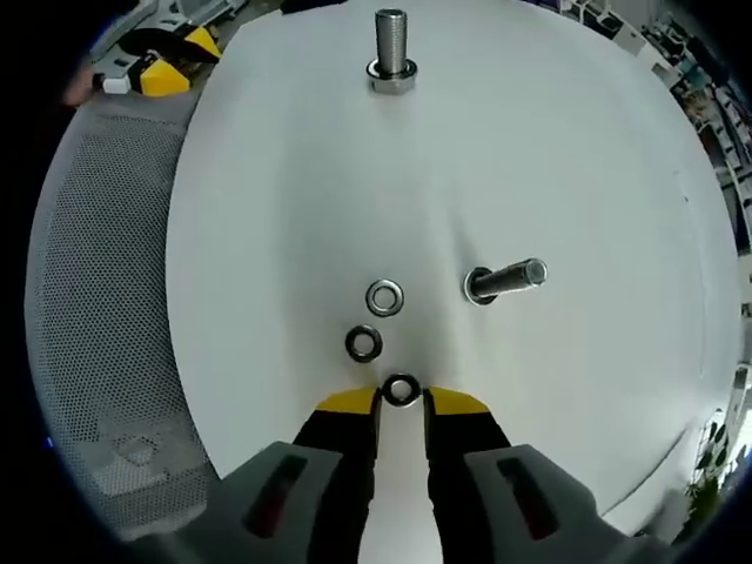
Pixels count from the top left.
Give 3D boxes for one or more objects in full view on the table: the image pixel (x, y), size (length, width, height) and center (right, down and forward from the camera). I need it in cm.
1. silver metal bolt: [482, 286], [1.9, 1.4, 6.0], [5.2, -0.1, 9.6] cm

